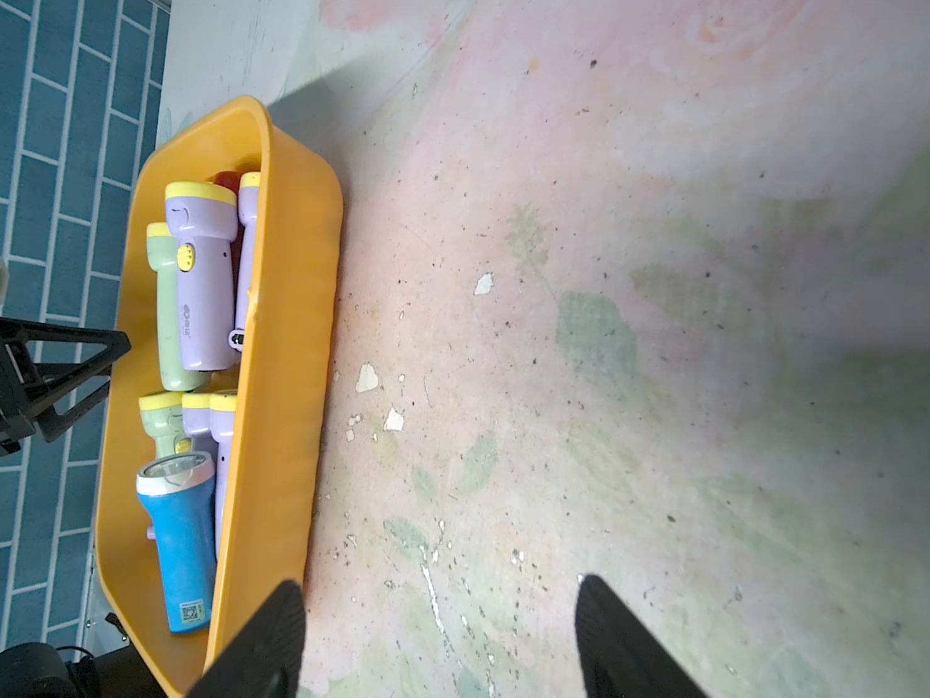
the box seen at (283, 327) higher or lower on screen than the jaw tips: Higher
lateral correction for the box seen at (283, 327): Left
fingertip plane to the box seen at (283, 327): 0.169 meters
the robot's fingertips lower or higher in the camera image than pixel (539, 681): Higher
